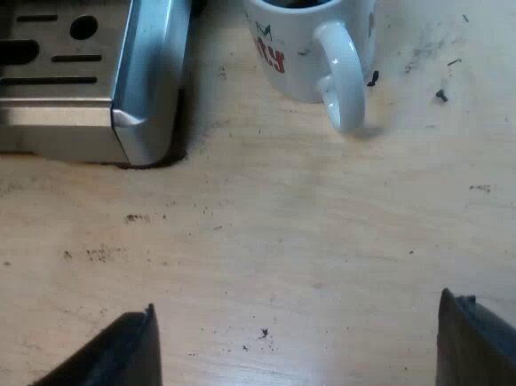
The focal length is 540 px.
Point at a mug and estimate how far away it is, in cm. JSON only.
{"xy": [306, 44], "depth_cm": 32.2}
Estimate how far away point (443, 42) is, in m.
0.389
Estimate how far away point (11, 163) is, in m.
0.402
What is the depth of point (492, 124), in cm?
36.4
